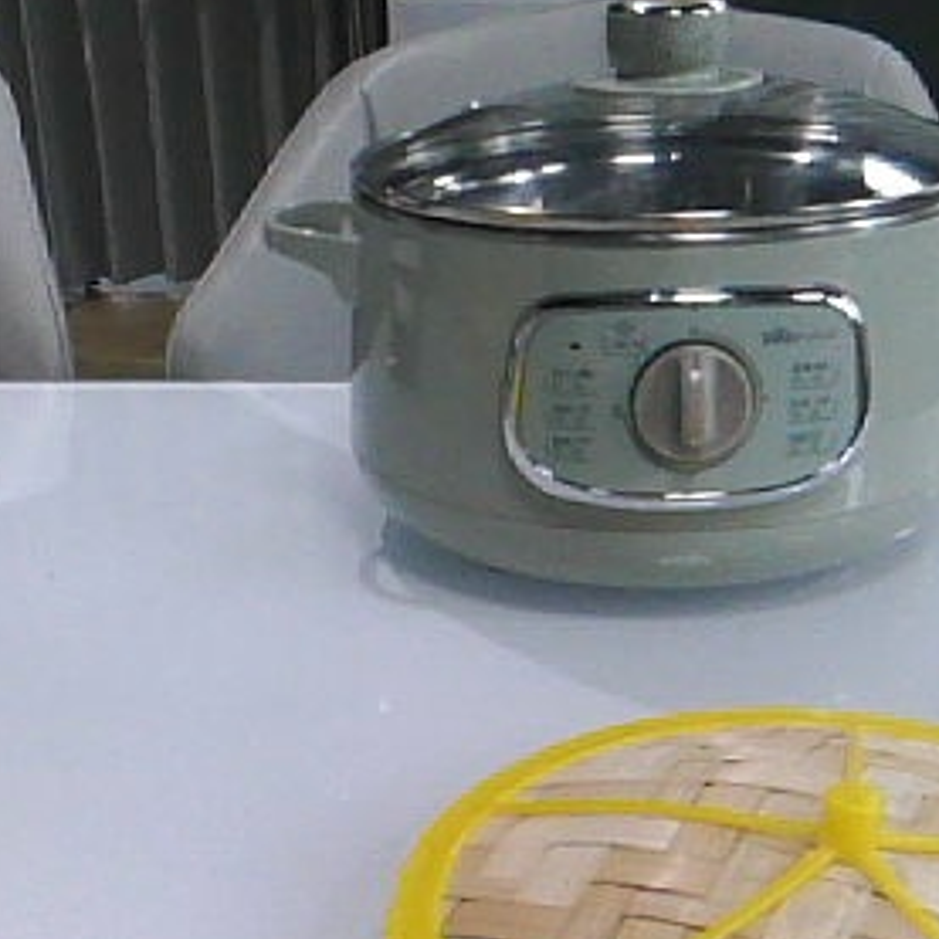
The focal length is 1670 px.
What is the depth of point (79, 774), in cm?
51.7
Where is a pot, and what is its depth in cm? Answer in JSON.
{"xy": [666, 296], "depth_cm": 53.9}
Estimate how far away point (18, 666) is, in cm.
58.6
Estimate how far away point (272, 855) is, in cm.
47.1
